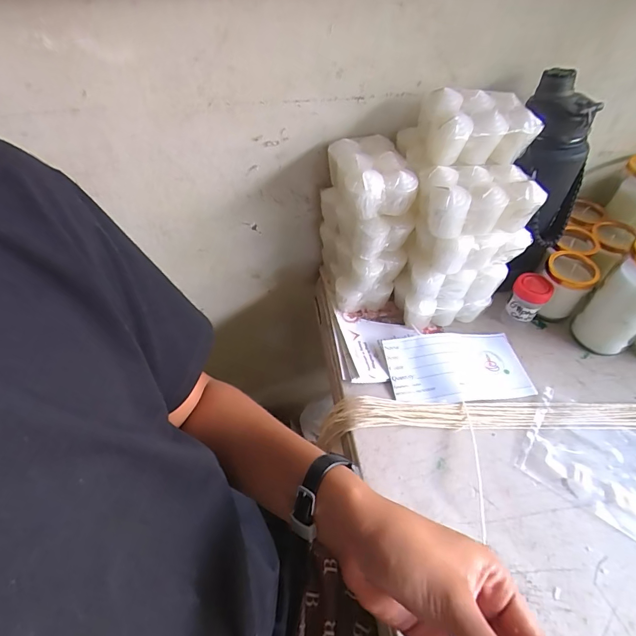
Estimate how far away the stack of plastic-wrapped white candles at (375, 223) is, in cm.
48.7
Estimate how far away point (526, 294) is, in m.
0.486
